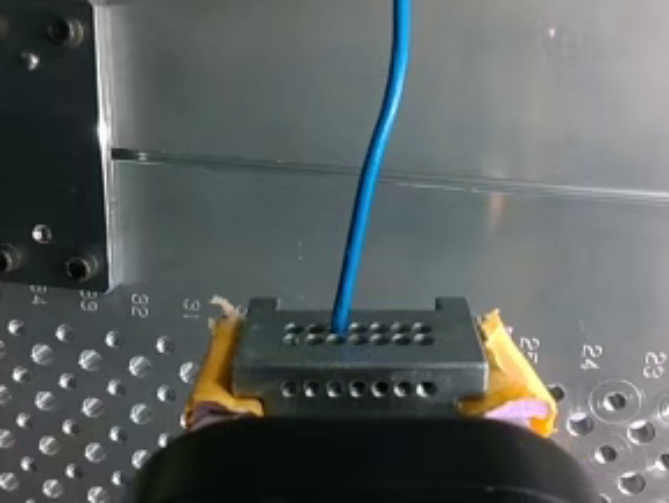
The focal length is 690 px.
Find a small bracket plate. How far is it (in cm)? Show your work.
Pixel: (31, 38)
Endpoints: (26, 0), (53, 286)
Size in pixels = √((53 - 26)² + (286 - 0)²) = 287 px
Actual size ≈ 9.8 cm
Distance = focal length × actual size / size in pixels = 690 × 9.8 / 287 = 23.6 cm
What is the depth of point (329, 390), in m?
0.11
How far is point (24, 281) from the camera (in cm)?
25.6
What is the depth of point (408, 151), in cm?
22.4
